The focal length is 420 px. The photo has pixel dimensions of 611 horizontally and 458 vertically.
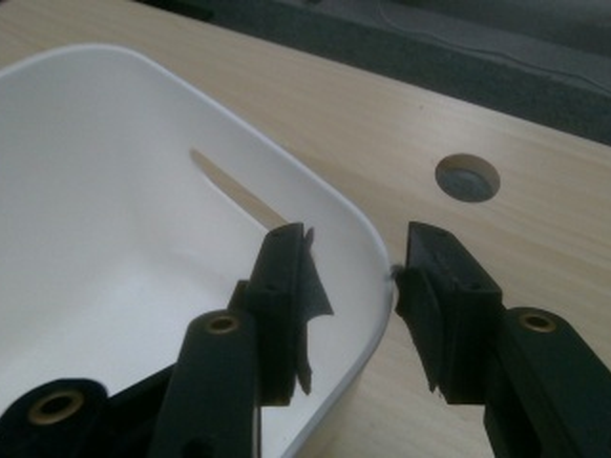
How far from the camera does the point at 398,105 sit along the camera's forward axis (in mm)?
364

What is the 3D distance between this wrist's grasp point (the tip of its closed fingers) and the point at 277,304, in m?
0.044

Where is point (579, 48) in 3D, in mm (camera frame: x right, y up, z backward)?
(898, 592, -1321)

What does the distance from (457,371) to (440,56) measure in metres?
1.460

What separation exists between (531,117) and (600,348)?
1.120m

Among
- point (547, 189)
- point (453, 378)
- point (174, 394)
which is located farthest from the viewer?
point (547, 189)

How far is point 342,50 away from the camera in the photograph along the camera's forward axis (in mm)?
1383

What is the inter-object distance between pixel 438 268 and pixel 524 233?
244 millimetres

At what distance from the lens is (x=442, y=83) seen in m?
1.271

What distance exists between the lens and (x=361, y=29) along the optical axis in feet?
4.720

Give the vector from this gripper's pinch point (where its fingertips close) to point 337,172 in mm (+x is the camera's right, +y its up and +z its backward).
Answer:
(13, 51, -215)

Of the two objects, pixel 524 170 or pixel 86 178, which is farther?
pixel 524 170

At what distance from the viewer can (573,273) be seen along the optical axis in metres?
0.268

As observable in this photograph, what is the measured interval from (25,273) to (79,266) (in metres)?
0.026

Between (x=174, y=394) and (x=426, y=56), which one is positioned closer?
(x=174, y=394)

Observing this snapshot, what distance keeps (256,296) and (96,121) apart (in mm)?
179

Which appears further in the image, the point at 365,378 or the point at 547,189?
the point at 547,189

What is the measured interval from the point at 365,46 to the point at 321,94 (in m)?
1.138

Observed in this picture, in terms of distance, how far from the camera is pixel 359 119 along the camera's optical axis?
358 millimetres

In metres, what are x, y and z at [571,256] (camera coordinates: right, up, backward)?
(0.181, -0.019, -0.275)

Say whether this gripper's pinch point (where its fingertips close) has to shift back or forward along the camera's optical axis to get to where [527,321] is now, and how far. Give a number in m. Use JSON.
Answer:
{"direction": "back", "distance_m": 0.044}

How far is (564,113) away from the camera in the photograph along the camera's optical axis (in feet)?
3.852

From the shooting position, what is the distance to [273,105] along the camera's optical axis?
372 millimetres

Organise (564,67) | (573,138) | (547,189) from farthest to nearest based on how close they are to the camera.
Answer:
(564,67)
(573,138)
(547,189)

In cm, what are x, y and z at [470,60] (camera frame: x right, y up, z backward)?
(53.6, 54.8, -132.2)

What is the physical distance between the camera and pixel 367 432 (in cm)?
22.5

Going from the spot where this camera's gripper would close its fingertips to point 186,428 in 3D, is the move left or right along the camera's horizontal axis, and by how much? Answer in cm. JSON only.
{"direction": "left", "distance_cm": 2.6}
